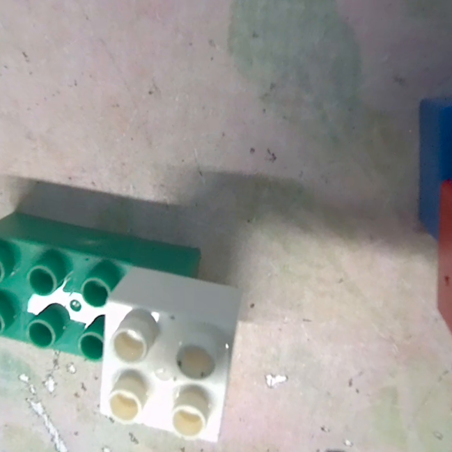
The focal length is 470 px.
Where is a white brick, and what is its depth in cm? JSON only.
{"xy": [170, 353], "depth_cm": 11.0}
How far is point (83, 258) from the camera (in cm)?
13.2
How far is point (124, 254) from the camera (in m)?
0.136
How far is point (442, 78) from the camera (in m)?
0.122
